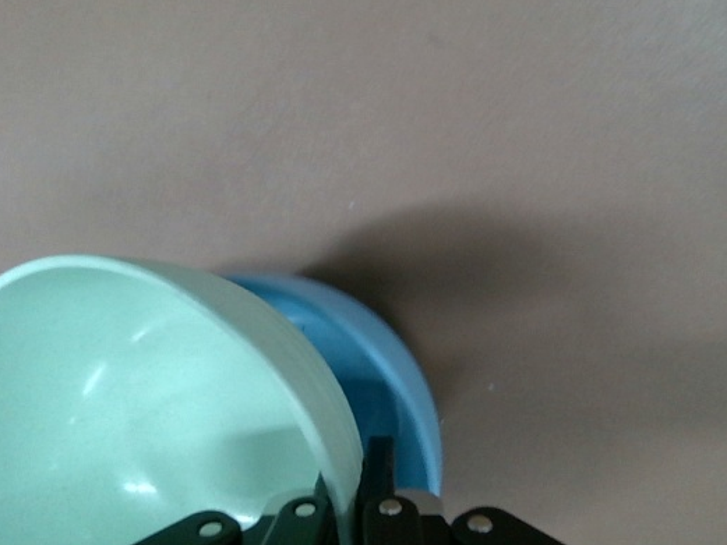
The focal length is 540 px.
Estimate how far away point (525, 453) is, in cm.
21.0
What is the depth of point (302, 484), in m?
0.176
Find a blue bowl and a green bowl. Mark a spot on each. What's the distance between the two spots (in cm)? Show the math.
Blue bowl: at (395, 381), depth ≈ 17.5 cm
Green bowl: at (130, 407), depth ≈ 18.1 cm
Gap across the image ≈ 9.0 cm
Depth gap = 18.1 - 17.5 = 0.6 cm
Distance = √(gap across the image² + depth gap²) = √(9.0² + 0.6²) = 9.0 cm
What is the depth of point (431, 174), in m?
0.198
